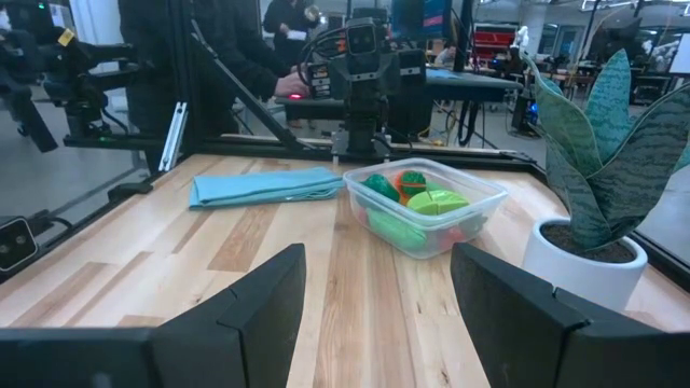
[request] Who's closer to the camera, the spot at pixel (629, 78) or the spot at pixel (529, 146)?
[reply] spot at pixel (629, 78)
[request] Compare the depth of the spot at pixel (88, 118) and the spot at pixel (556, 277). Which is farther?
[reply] spot at pixel (88, 118)
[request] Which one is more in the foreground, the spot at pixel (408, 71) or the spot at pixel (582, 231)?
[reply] spot at pixel (582, 231)
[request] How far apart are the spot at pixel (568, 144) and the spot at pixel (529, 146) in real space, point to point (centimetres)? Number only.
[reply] 468.2
